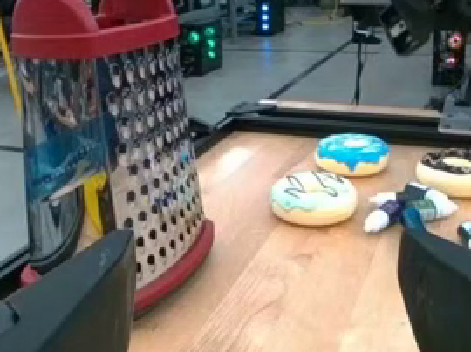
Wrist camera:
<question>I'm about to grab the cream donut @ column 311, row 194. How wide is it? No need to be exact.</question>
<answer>roughly 0.08 meters</answer>
